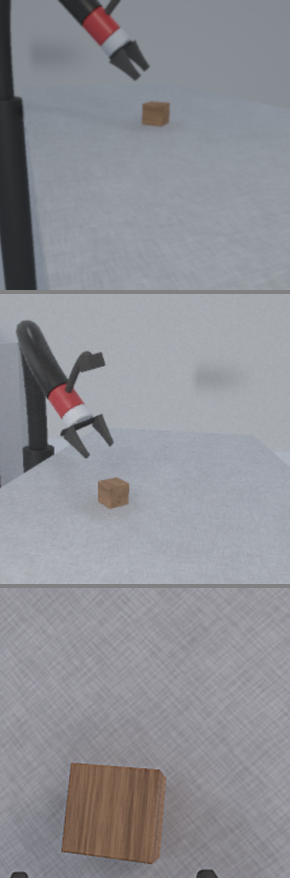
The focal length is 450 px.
[request] Is distance camera to the cube @ (115, 812) smaller than 20 in?
[reply] yes
[request] What's the camera depth reading for the point at (61, 617)?
[reply] 10.7 in
[request] So how far is the cube @ (115, 812) from the point at (116, 590)?
[reply] 5.5 in
[request] Estimate depth: the point at (152, 843).
[reply] 7.8 in
[request] What distance separates the point at (165, 802) from the camera?
[reply] 9.6 in
[request] Is it more than 20 in from the camera to the point at (96, 746)?
[reply] no
